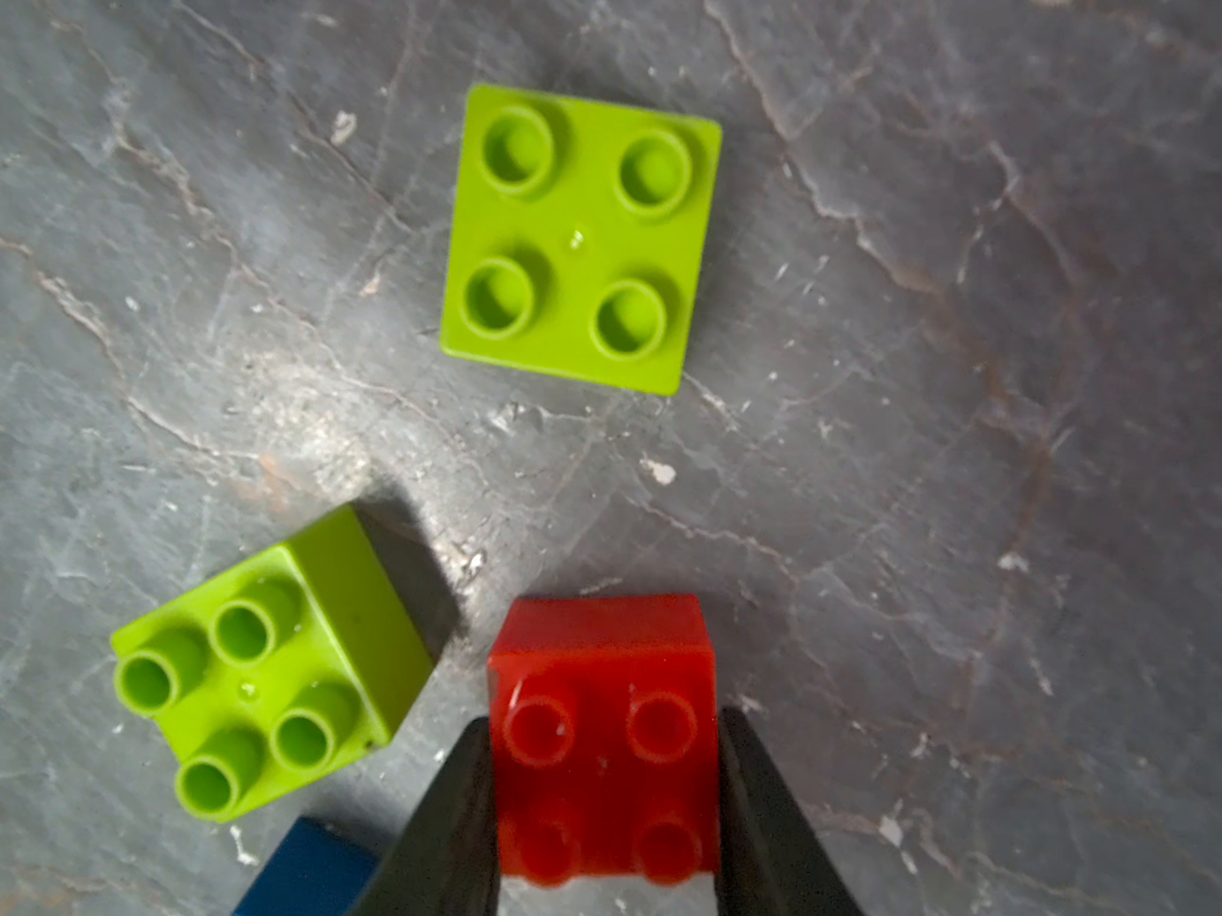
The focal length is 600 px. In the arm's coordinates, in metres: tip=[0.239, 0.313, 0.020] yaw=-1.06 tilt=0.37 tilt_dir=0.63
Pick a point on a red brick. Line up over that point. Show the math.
Red brick: pixel (602, 648)
Going straight down, the gripper lands at: (605, 770)
Gap right in the picture: about 0.000 m
Gap up in the picture: about 0.024 m
Picture right, in the arm's axes = (cos(yaw), sin(yaw)) = (cos(-1.06), sin(-1.06)) = (0.489, -0.872)
Picture up, in the arm's axes = (-sin(yaw), cos(yaw)) = (0.872, 0.489)
Move = gap right * picture right + gap up * picture up = 0.000 * (0.489, -0.872) + 0.024 * (0.872, 0.489) = (0.021, 0.012) m
Goal = tip + move = (0.239, 0.313) + (0.021, 0.012) = (0.260, 0.325) m
Length of the move = sqrt(0.021^2 + 0.012^2) = 0.024 m
Already lined up (within 0.02 m)? 0.024 >= 0.02, so no
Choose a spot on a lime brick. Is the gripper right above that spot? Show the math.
Lime brick: pixel (580, 235)
Going straight down, the gripper lands at: (605, 770)
Gap right in the picture: about -0.004 m
Gap up in the picture: about 0.075 m
Picture right, in the arm's axes = (cos(yaw), sin(yaw)) = (cos(-1.06), sin(-1.06)) = (0.489, -0.872)
Picture up, in the arm's axes = (-sin(yaw), cos(yaw)) = (0.872, 0.489)
Move = gap right * picture right + gap up * picture up = -0.004 * (0.489, -0.872) + 0.075 * (0.872, 0.489) = (0.063, 0.040) m
Goal = tip + move = (0.239, 0.313) + (0.063, 0.040) = (0.302, 0.353) m
Length of the move = sqrt(0.063^2 + 0.040^2) = 0.075 m
Lined up (within 0.02 m)? 0.075 >= 0.02, so no
